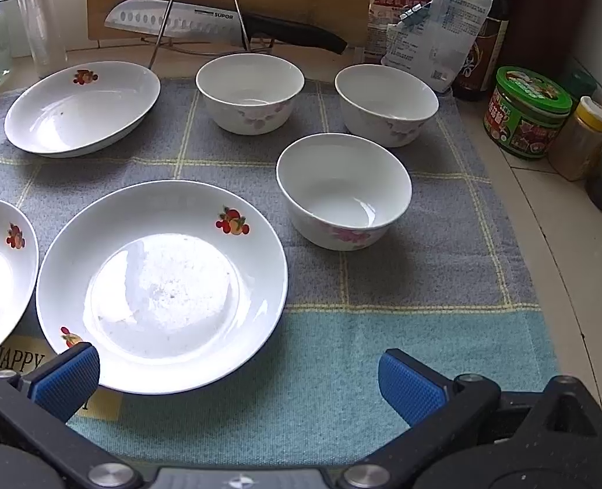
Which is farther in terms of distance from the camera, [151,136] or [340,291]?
[151,136]

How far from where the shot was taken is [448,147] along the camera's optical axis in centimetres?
47.3

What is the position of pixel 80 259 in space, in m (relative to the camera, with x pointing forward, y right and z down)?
(0.309, -0.172, 0.011)

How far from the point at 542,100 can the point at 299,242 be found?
33.7 cm

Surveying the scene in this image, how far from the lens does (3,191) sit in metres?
0.366

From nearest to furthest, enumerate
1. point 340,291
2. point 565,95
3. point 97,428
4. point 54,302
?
point 97,428 < point 54,302 < point 340,291 < point 565,95

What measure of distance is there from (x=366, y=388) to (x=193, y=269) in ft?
0.519

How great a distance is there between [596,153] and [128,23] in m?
0.605

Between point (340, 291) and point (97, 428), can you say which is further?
point (340, 291)

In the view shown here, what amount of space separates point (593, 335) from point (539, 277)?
8.1 centimetres

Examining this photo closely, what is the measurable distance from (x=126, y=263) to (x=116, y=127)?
187 millimetres

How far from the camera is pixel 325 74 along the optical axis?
546 mm

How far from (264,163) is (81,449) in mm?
383

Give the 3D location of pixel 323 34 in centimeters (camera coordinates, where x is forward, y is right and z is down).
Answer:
(48.0, 3.3, -25.2)

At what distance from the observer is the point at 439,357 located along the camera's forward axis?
0.311m

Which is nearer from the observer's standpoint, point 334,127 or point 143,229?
point 143,229

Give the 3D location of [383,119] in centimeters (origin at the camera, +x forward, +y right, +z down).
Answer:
(40.4, 8.1, -12.0)

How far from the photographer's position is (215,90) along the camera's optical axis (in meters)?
0.446

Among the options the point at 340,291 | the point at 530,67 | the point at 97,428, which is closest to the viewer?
the point at 97,428

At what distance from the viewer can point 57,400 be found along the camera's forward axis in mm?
95

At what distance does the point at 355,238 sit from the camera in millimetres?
326

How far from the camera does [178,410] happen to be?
0.868ft

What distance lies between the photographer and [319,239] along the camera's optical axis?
339mm
